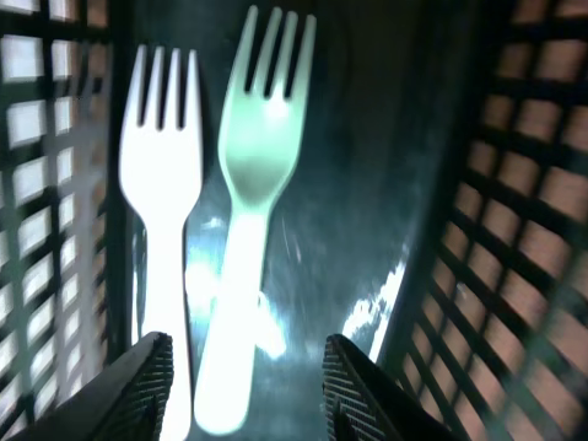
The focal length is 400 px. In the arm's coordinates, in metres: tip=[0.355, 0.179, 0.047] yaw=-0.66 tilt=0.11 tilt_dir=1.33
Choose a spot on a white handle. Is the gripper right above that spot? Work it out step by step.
White handle: pixel (222, 391)
Going straight down, the gripper lands at: (252, 270)
Offset right in the picture ~ -0.012 m
Offset up in the picture ~ -0.055 m
Picture right, in the arm's axes = (cos(yaw), sin(yaw)) = (cos(-0.66), sin(-0.66)) = (0.790, -0.613)
Picture up, in the arm's axes = (-sin(yaw), cos(yaw)) = (0.613, 0.790)
Move = offset right * picture right + offset up * picture up = -0.012 * (0.790, -0.613) + (-0.055) * (0.613, 0.790) = (-0.043, -0.036) m
New position = tip + move = (0.355, 0.179) + (-0.043, -0.036) = (0.312, 0.143) m
Distance to move = sqrt((-0.043)**2 + (-0.036)**2) = 0.056 m
Lined up (within 0.02 m)? 0.056 >= 0.02, so no
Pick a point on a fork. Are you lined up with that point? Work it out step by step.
Fork: pixel (262, 128)
Going straight down, the gripper lands at: (252, 270)
Offset right in the picture ~ 0.001 m
Offset up in the picture ~ 0.050 m
Picture right, in the arm's axes = (cos(yaw), sin(yaw)) = (cos(-0.66), sin(-0.66)) = (0.790, -0.613)
Picture up, in the arm's axes = (-sin(yaw), cos(yaw)) = (0.613, 0.790)
Move = offset right * picture right + offset up * picture up = 0.001 * (0.790, -0.613) + 0.050 * (0.613, 0.790) = (0.031, 0.039) m
New position = tip + move = (0.355, 0.179) + (0.031, 0.039) = (0.386, 0.218) m
Distance to move = sqrt(0.031**2 + 0.039**2) = 0.050 m
Lined up (within 0.02 m)? 0.050 >= 0.02, so no
